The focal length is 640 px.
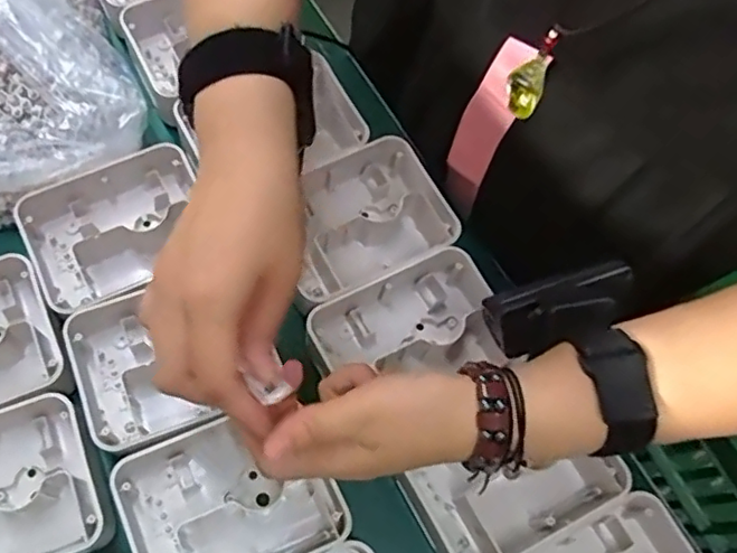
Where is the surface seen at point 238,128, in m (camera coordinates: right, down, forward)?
(-0.056, -0.062, 0.272)

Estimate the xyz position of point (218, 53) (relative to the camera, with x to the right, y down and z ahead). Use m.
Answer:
(-0.067, -0.097, 0.283)

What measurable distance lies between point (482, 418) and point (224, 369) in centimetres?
11.5

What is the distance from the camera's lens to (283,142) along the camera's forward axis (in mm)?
282

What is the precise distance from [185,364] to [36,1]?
14.35 inches

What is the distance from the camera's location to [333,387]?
0.329 metres

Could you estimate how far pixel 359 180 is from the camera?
1.677ft

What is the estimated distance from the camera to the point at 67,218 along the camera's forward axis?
1.497 feet

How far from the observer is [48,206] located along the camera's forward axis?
44.4 cm

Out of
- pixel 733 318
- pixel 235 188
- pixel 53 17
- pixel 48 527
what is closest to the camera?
pixel 235 188

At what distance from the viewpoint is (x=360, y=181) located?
1.677ft

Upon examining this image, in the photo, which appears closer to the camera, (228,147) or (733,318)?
(228,147)

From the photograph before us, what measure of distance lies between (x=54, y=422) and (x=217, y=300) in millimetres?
211

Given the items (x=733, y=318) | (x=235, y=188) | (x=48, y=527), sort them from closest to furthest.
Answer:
(x=235, y=188)
(x=733, y=318)
(x=48, y=527)

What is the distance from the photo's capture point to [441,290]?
47.5 centimetres

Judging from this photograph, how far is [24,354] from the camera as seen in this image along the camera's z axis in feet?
1.362

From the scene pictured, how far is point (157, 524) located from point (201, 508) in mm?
30

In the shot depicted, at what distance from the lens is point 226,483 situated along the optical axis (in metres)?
0.403

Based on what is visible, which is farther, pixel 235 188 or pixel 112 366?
pixel 112 366

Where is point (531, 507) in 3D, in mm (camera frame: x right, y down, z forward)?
(106, 154, 428)

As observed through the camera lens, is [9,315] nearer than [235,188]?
No

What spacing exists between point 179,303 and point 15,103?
30.0 cm

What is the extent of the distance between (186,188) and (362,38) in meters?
0.191
